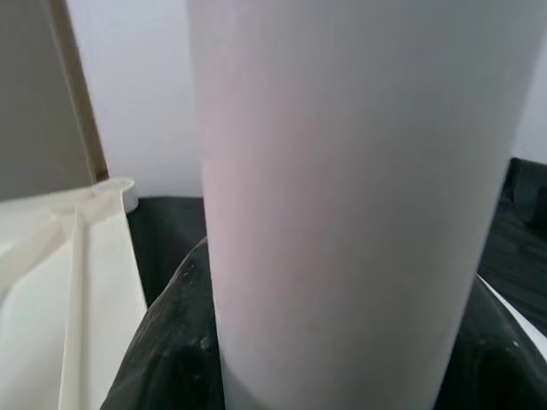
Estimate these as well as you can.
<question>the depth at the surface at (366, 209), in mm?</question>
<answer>Roughly 50 millimeters from the viewpoint.</answer>
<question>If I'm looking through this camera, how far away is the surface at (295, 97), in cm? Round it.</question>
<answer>Depth: 5 centimeters.</answer>
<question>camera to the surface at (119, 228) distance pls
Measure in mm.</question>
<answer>Somewhere near 395 millimeters.</answer>
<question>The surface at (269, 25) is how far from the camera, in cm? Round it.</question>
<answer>Maybe 4 centimeters.</answer>
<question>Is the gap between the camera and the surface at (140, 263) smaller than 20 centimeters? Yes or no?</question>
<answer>no</answer>
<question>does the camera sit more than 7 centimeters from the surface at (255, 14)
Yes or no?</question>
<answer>no</answer>
